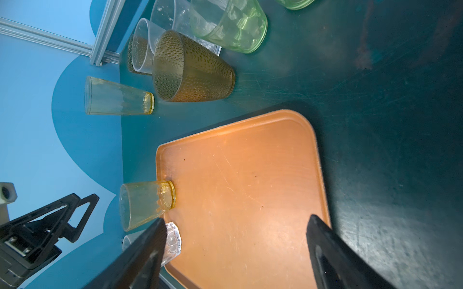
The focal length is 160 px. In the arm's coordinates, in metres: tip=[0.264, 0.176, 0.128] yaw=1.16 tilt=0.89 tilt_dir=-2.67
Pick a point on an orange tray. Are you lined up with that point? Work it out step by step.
Orange tray: pixel (243, 171)
Spot straight below the gripper: (302, 186)
Gap right in the picture ≈ -0.082 m
Gap up in the picture ≈ 0.006 m
Picture right, in the arm's axes = (cos(yaw), sin(yaw)) = (cos(1.16), sin(1.16)) = (0.399, 0.917)
Picture up, in the arm's axes = (-sin(yaw), cos(yaw)) = (-0.917, 0.399)
Move = gap right · picture right + gap up · picture up = -0.082 · (0.399, 0.917) + 0.006 · (-0.917, 0.399) = (-0.038, -0.073) m
New position = tip + move = (0.264, 0.176) + (-0.038, -0.073) = (0.226, 0.103) m
Distance to move = √((-0.038)² + (-0.073)²) = 0.082 m
Lined up (within 0.02 m)? 0.082 ≥ 0.02, so no
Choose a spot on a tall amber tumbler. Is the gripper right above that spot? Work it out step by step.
Tall amber tumbler: pixel (193, 75)
Spot straight below the gripper: (302, 186)
Gap right in the picture ≈ -0.087 m
Gap up in the picture ≈ 0.115 m
Picture right, in the arm's axes = (cos(yaw), sin(yaw)) = (cos(1.16), sin(1.16)) = (0.399, 0.917)
Picture up, in the arm's axes = (-sin(yaw), cos(yaw)) = (-0.917, 0.399)
Move = gap right · picture right + gap up · picture up = -0.087 · (0.399, 0.917) + 0.115 · (-0.917, 0.399) = (-0.140, -0.034) m
New position = tip + move = (0.264, 0.176) + (-0.140, -0.034) = (0.124, 0.142) m
Distance to move = √((-0.140)² + (-0.034)²) = 0.144 m
Lined up (within 0.02 m)? 0.144 ≥ 0.02, so no
